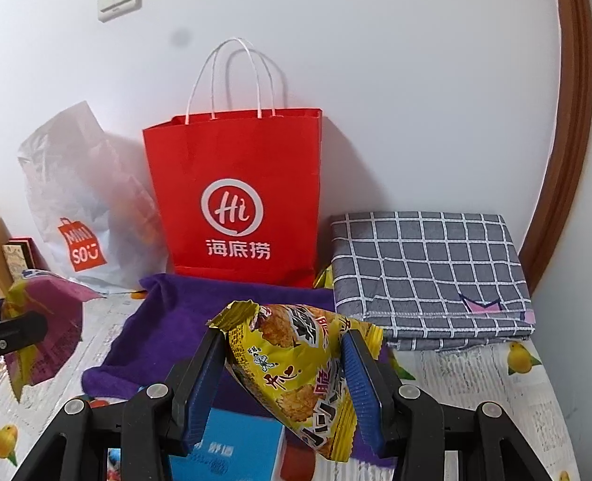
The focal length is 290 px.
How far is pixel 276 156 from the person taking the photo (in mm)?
334

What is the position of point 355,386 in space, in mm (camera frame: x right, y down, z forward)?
(21, 49, 89)

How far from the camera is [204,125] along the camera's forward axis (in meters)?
0.318

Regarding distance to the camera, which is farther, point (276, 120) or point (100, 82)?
point (100, 82)

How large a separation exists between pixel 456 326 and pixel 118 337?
17.88 inches

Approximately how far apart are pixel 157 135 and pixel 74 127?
0.441 ft

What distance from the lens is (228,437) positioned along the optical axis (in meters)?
0.206

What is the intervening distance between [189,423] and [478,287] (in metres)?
0.463

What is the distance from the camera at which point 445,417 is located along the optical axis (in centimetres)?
6.1

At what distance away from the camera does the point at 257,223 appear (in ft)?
1.250

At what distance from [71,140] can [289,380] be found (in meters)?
0.409

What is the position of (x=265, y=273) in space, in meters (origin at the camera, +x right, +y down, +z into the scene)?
(-0.045, 0.049, 0.425)

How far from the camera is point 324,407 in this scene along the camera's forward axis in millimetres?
98

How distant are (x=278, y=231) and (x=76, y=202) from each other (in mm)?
300

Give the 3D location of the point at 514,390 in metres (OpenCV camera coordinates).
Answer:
(0.308, 0.199, 0.276)

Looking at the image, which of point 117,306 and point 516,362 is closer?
point 516,362

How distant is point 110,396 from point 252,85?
0.475m

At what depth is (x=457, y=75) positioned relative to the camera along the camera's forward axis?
13.77 inches

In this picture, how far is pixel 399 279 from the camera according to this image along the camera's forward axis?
399 mm

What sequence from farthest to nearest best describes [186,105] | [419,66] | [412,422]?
1. [186,105]
2. [419,66]
3. [412,422]

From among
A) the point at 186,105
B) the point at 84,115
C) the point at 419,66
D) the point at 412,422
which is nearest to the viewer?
the point at 412,422

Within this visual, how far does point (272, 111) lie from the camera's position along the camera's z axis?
396 mm

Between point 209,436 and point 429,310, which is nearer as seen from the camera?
point 209,436
